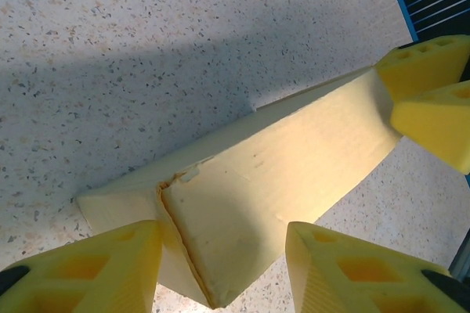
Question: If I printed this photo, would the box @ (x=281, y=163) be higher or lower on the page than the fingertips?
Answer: Higher

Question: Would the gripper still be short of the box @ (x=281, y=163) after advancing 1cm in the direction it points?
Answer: Yes

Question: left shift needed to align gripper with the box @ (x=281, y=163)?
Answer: No

